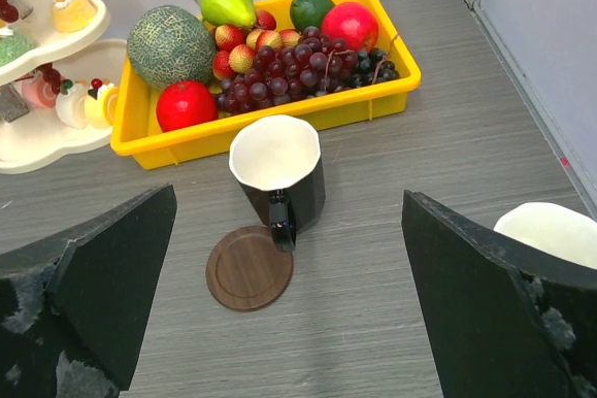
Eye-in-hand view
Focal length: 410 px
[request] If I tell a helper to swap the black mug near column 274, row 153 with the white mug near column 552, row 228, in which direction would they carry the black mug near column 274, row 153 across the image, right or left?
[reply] right
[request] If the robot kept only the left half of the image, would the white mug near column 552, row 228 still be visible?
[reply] no
